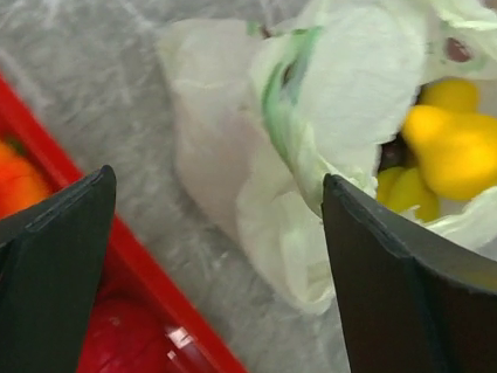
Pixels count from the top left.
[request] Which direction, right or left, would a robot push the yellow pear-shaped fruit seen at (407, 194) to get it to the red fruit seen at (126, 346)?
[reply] Left.
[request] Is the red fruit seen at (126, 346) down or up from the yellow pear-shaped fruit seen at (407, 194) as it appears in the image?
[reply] Down.
